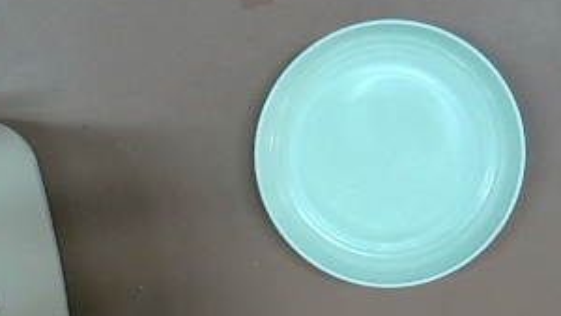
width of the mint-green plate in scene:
0.20 m
